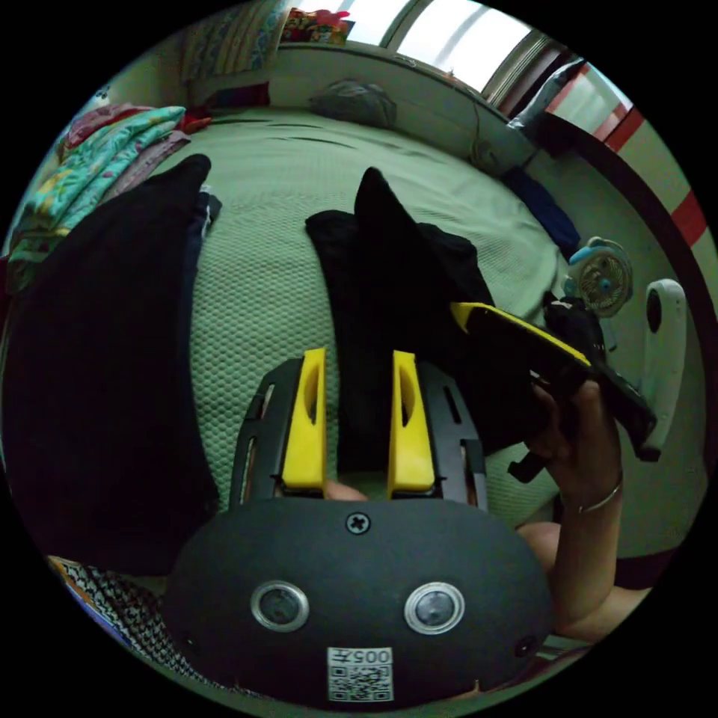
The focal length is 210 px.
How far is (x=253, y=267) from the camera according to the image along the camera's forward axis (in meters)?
0.232

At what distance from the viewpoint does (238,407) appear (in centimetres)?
19.0

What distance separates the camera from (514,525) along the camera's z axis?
10.05 inches

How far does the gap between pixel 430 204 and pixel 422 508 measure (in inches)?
24.37

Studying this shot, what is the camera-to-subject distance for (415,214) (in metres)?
0.390

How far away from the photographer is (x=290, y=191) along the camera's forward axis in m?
0.304

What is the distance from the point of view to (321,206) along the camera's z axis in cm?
30.7

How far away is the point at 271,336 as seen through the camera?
21.6 cm

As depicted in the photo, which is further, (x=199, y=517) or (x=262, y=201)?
(x=262, y=201)

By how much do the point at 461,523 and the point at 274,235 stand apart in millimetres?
353

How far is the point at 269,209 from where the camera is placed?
27.3cm

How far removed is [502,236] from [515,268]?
0.441ft

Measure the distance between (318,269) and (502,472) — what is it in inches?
16.17

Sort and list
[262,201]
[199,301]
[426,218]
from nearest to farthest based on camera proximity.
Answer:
[199,301], [262,201], [426,218]

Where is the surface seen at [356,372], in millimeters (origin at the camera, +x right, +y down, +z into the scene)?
(-6, 8, 225)

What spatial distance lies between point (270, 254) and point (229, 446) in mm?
240

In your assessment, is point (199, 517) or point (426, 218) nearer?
point (199, 517)

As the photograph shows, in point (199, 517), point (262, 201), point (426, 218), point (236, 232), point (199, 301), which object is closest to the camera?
point (199, 517)

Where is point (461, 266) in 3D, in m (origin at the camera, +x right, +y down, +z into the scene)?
(0.179, -0.178, 0.330)

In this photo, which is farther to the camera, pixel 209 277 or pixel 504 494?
pixel 504 494

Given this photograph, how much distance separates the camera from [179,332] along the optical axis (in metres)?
0.147

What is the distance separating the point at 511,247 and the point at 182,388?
33.02 inches

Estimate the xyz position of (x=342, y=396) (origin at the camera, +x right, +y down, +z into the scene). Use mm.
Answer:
(-21, 32, 216)
